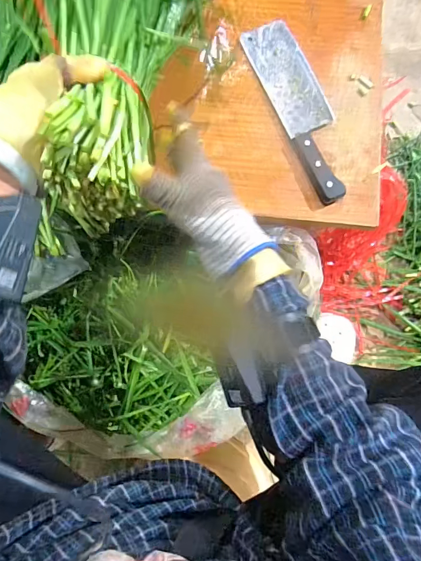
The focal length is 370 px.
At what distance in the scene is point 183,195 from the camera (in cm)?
32.2

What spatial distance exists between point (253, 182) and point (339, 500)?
374 mm

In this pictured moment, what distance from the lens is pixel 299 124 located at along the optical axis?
0.50 metres

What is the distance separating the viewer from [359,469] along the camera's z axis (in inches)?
10.07

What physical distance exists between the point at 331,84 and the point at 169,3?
25.7cm

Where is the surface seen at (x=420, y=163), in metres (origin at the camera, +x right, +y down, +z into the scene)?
(0.450, -0.251, 0.804)

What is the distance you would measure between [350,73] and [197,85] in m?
0.21

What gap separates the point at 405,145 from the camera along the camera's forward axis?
82.8 cm

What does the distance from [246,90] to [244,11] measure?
0.13 metres

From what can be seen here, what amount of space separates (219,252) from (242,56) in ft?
1.16

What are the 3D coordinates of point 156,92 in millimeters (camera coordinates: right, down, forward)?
(-72, -253, 506)

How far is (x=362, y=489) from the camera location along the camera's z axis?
24.8cm

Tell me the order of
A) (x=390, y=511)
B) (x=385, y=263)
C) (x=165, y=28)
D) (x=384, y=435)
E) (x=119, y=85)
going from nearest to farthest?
(x=390, y=511), (x=384, y=435), (x=119, y=85), (x=165, y=28), (x=385, y=263)

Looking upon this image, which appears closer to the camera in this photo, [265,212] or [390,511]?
[390,511]

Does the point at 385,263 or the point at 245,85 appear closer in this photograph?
the point at 245,85

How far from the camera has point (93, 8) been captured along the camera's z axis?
1.033 feet

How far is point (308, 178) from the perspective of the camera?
496mm

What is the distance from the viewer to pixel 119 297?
0.60 metres

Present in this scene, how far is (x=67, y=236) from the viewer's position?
0.54 meters

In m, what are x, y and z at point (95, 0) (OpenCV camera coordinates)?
(-0.097, -0.235, 0.315)

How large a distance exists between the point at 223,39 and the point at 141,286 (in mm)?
383

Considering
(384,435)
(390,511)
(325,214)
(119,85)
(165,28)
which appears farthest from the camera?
(325,214)
